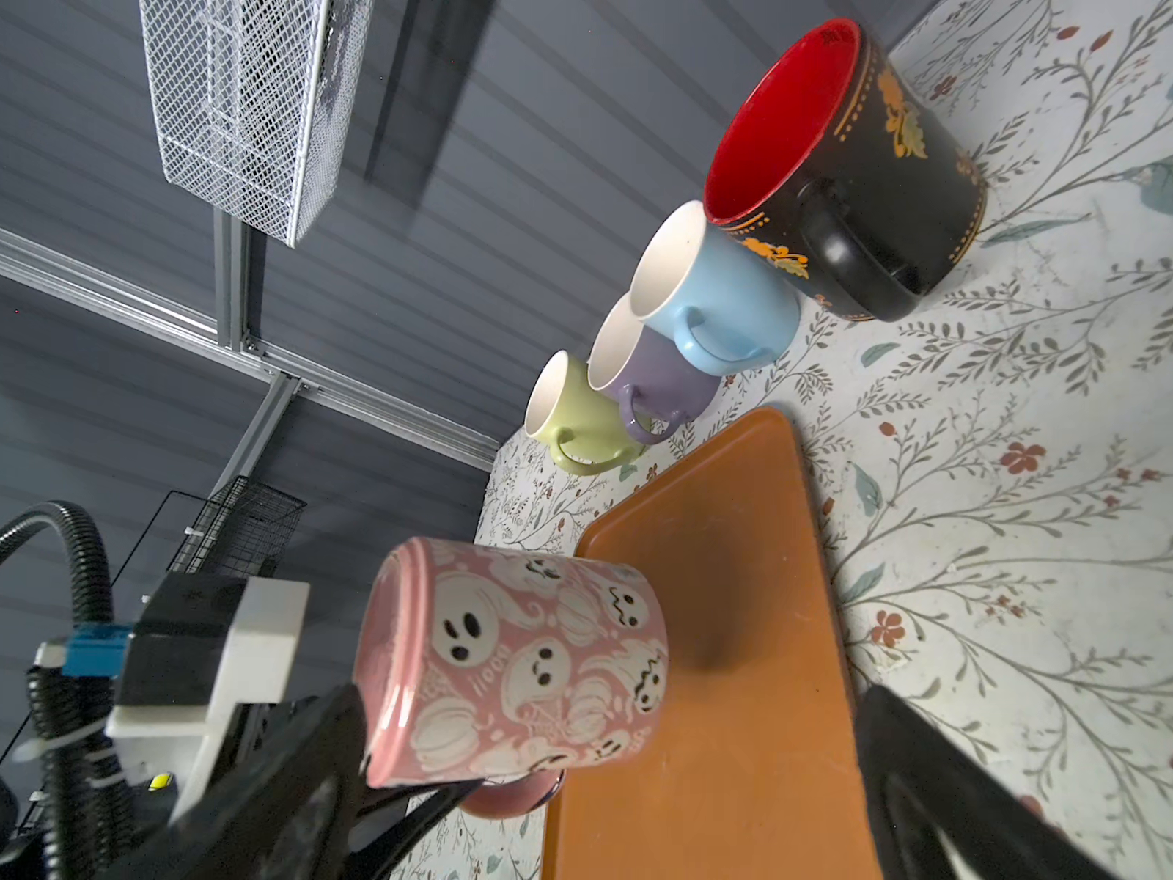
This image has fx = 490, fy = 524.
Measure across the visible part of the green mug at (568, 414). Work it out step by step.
Actual span ~ 11.5 cm
Edges: (539, 376), (608, 468)
Apparent span = sqrt((608 - 539)**2 + (468 - 376)**2) = 115 px
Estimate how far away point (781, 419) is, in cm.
31.6
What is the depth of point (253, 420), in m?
0.78
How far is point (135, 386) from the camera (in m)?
0.73
